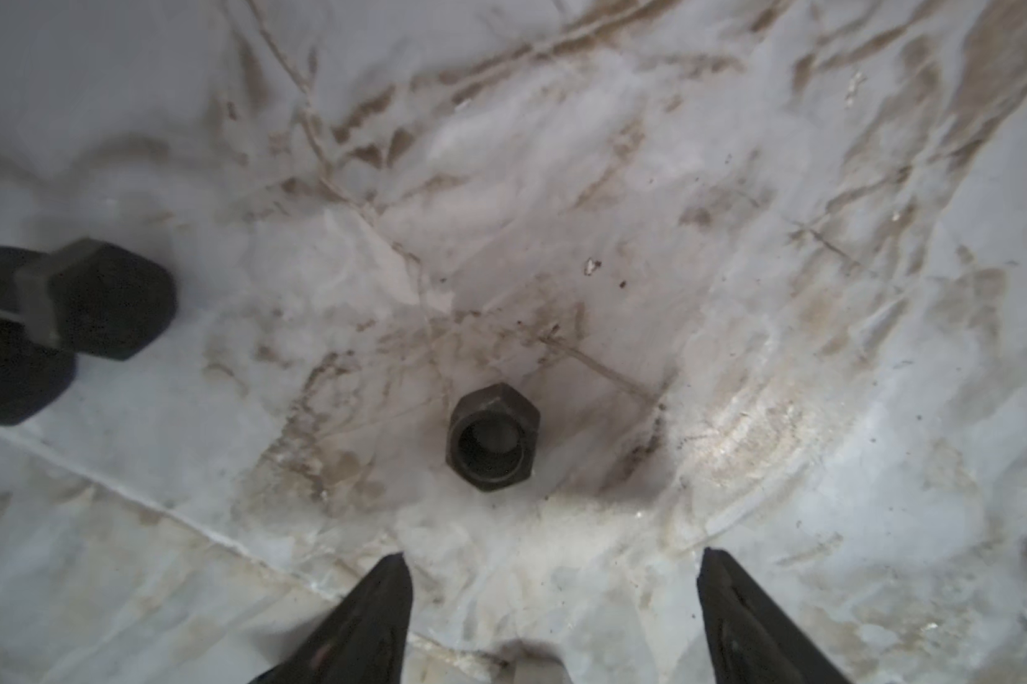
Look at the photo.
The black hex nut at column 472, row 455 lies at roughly 10.2 centimetres from the camera.
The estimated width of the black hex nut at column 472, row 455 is 2.0 centimetres.
